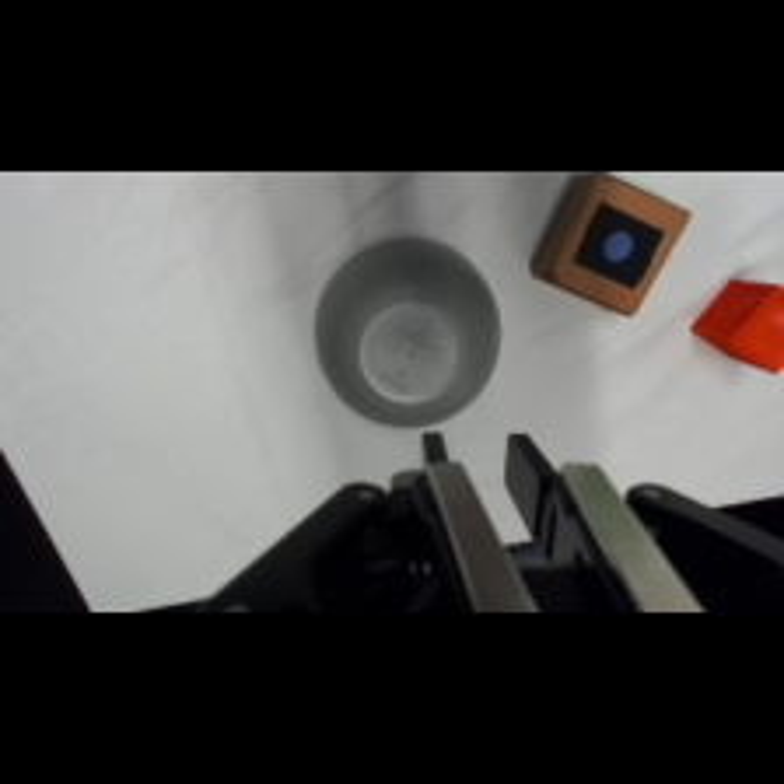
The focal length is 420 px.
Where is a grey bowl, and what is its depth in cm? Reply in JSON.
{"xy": [407, 334], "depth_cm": 33.7}
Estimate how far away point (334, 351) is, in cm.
36.5
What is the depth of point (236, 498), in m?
0.464
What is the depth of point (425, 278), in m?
0.363
